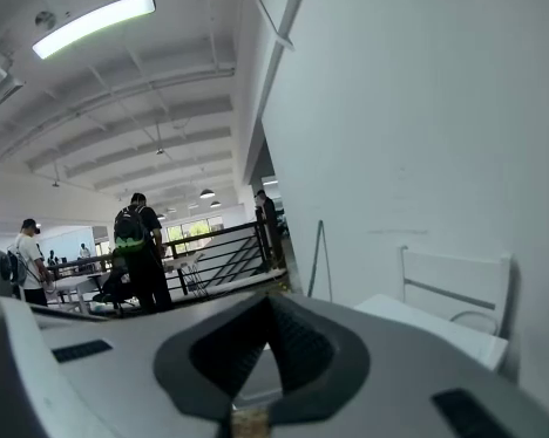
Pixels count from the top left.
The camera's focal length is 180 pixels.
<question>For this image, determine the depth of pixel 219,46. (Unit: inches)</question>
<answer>About 67.3 in.</answer>
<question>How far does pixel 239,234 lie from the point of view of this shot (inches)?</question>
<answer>About 124.4 in.</answer>
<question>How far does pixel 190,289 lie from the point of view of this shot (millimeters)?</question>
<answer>About 2698 mm.</answer>
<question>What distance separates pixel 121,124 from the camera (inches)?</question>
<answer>About 100.1 in.</answer>
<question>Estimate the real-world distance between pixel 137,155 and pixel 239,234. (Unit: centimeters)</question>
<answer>About 342.6 cm.</answer>
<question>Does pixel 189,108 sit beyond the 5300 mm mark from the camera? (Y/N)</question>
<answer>N.</answer>
